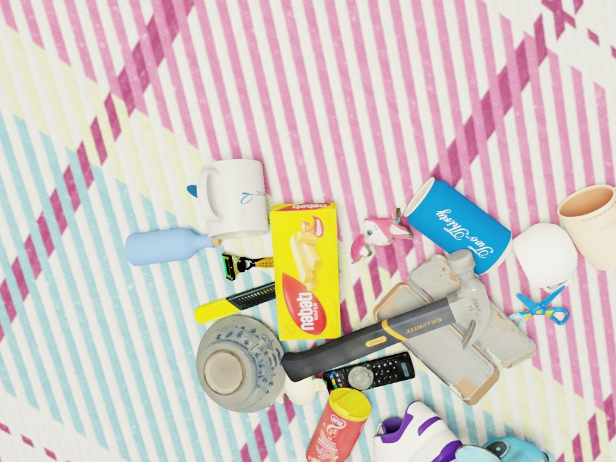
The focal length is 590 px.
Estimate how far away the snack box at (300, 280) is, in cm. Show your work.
Edge pixels: (302, 203), (308, 339)
True size ≈ 19.7 cm
Size in the image = √((308 - 302)² + (339 - 203)²) = 136 px
Depth = focal length · true size / size in the image = 590 · 19.7 / 136 = 85.5 cm
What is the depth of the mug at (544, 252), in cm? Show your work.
Edge pixels: (534, 224), (564, 285)
True size ≈ 9.8 cm
Size in the image = √((564 - 534)² + (285 - 224)²) = 68 px
Depth = focal length · true size / size in the image = 590 · 9.8 / 68 = 85.0 cm
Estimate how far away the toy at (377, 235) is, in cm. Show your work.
Edge pixels: (350, 253), (409, 228)
True size ≈ 9.3 cm
Size in the image = √((409 - 350)² + (253 - 228)²) = 64 px
Depth = focal length · true size / size in the image = 590 · 9.3 / 64 = 85.7 cm
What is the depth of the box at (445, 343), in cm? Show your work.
Edge pixels: (397, 283), (498, 379)
True size ≈ 20.8 cm
Size in the image = √((498 - 397)² + (379 - 283)²) = 139 px
Depth = focal length · true size / size in the image = 590 · 20.8 / 139 = 88.3 cm
